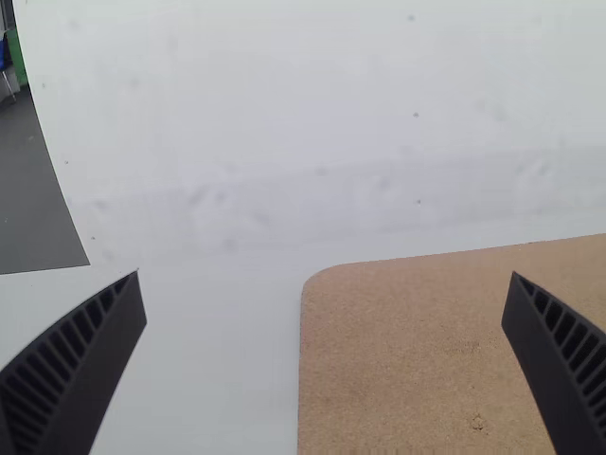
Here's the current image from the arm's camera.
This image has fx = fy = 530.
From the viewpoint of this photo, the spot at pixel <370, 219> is 83.3 centimeters away.
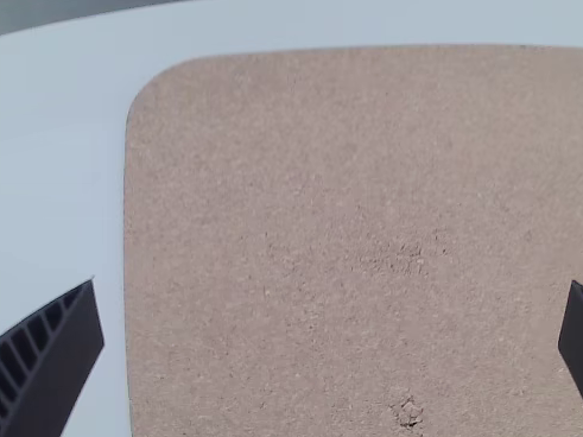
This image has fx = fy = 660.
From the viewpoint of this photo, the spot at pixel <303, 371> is 27.5 centimeters away.
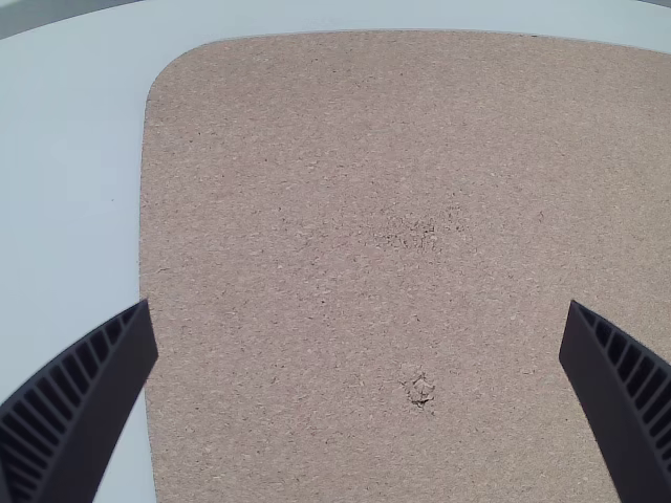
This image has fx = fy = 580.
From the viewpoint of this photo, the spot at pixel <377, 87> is 28.4 centimeters away.
